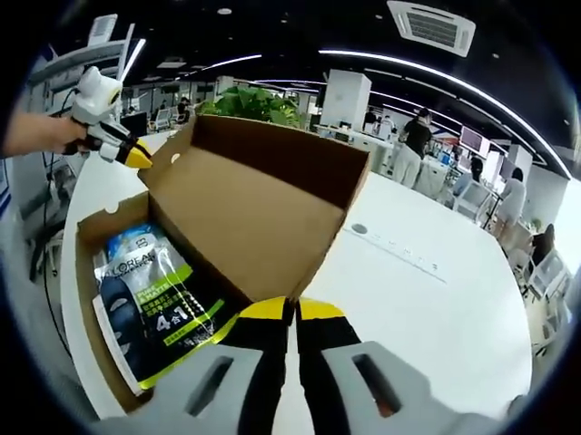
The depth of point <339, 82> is 439.1 cm.
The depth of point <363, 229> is 42.4 cm.
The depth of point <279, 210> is 19.4 cm.
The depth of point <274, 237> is 17.7 cm.
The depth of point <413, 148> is 199.7 cm.
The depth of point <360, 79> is 407.4 cm.
